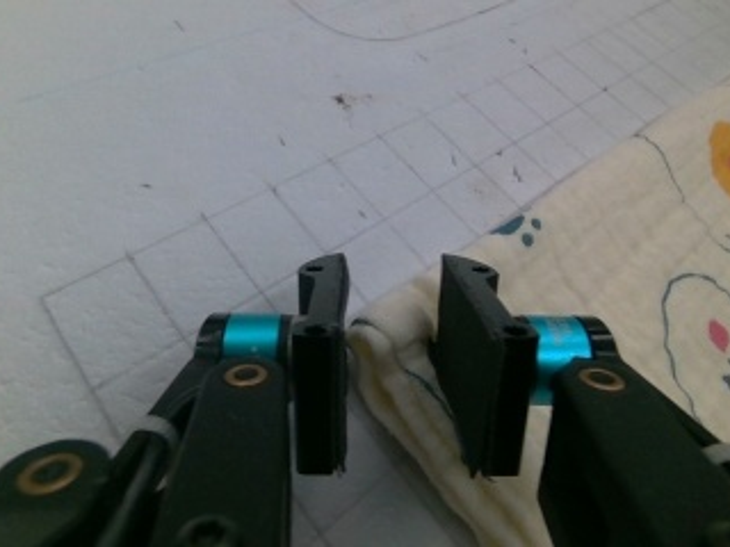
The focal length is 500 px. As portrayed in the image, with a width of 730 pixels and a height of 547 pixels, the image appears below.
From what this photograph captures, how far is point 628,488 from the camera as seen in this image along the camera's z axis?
0.051 m

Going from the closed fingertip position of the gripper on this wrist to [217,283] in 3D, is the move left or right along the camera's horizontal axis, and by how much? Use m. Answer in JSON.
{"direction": "left", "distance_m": 0.039}

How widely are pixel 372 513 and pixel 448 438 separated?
2.3 cm

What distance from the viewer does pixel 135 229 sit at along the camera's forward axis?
11.4 centimetres

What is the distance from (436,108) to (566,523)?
13.0cm

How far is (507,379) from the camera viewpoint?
7.2 centimetres

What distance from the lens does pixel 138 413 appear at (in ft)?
0.309

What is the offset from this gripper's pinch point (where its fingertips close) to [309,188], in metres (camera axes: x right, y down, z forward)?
(-0.020, -0.031, 0.019)

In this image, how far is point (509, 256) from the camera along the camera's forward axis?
0.111 m

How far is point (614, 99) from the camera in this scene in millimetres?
190

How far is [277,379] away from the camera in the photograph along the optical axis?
0.067 meters

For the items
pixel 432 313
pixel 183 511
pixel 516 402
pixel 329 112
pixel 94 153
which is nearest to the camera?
pixel 183 511

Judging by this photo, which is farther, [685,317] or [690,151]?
[690,151]

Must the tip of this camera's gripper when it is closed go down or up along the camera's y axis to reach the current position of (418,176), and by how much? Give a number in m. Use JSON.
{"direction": "up", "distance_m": 0.036}

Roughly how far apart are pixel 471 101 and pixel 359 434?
0.121 m

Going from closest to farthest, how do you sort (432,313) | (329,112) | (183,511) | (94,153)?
(183,511)
(432,313)
(94,153)
(329,112)

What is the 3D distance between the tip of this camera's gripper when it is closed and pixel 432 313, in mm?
17

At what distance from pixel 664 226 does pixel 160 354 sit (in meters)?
0.138

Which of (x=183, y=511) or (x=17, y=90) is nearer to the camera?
(x=183, y=511)

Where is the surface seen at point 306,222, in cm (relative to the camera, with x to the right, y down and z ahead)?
(-1.5, -1.3, 12.7)

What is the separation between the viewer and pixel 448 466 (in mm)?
87

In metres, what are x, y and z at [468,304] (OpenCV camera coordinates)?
(0.017, 0.005, 0.082)

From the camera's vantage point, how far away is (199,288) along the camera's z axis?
0.363 ft

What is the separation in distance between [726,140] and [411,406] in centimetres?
16.1

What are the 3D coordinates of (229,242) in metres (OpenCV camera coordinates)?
(-0.033, -0.007, 0.119)

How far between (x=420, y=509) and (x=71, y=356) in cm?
7.6
